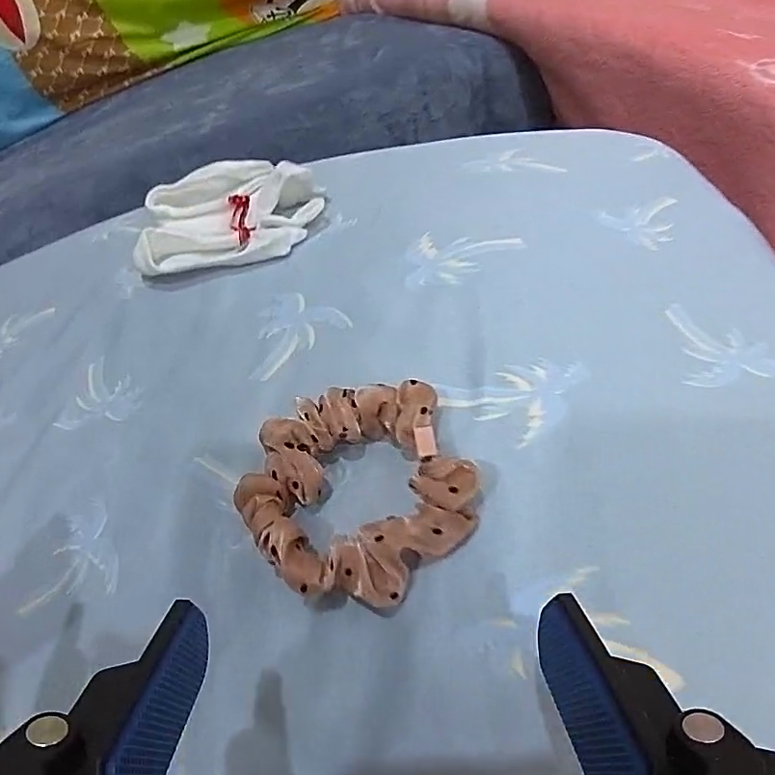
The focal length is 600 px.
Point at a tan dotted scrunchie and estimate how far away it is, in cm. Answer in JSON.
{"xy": [366, 566], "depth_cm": 15.5}
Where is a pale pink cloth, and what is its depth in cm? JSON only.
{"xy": [639, 48], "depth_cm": 34.8}
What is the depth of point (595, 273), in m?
0.229
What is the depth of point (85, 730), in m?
0.074
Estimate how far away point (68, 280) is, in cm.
32.2
